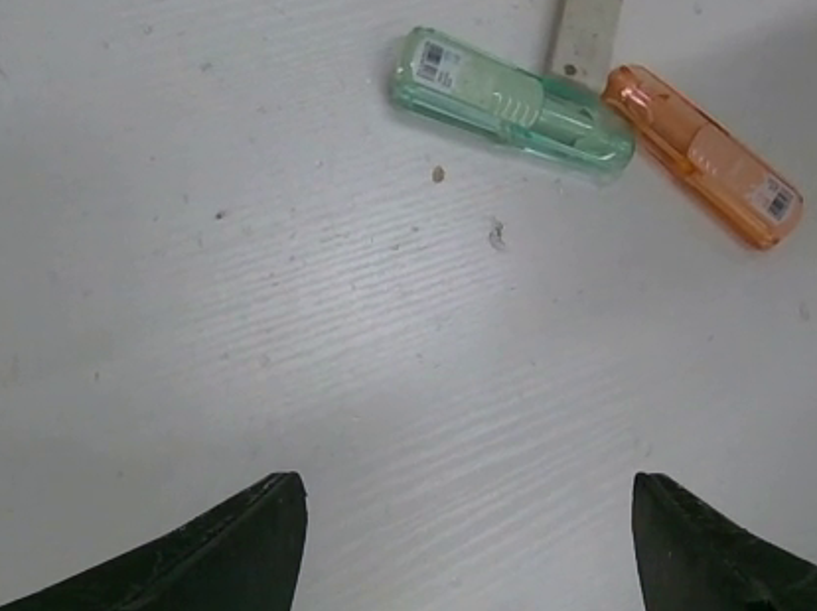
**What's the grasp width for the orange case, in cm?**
2.5

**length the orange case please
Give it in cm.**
8.4

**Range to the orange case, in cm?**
27.0

